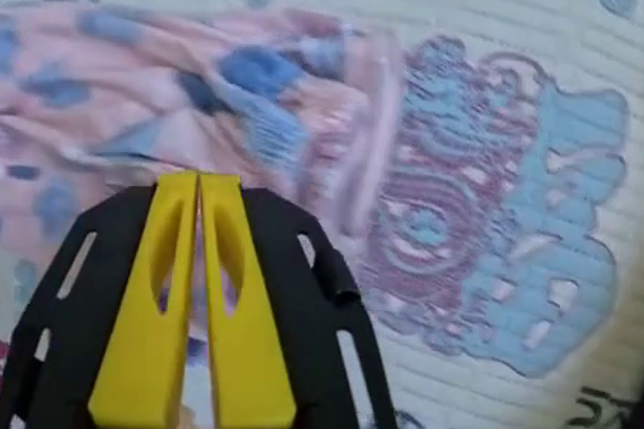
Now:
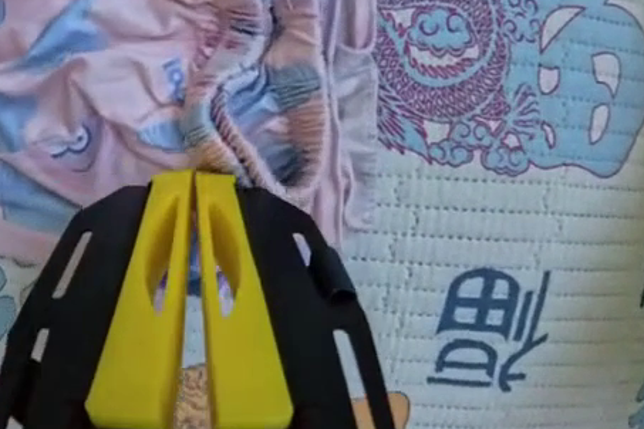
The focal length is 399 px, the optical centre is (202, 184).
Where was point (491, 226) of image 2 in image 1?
[414, 384]
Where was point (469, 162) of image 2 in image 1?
[413, 334]
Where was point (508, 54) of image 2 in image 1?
[474, 262]
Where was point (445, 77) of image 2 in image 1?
[415, 266]
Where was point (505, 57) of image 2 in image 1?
[471, 263]
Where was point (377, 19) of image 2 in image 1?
[376, 205]
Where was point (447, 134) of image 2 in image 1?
[402, 308]
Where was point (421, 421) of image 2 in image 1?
out of view
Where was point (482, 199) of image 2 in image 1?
[415, 363]
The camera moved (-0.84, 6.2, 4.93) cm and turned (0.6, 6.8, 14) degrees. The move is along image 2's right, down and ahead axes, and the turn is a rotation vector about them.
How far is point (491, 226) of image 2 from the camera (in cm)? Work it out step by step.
In image 1: (414, 384)
Lens distortion: too large to triangulate
Depth by eye ~ 14.1 cm
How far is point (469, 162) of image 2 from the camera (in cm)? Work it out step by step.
In image 1: (413, 334)
Lens distortion: too large to triangulate
Depth by eye ~ 14.2 cm
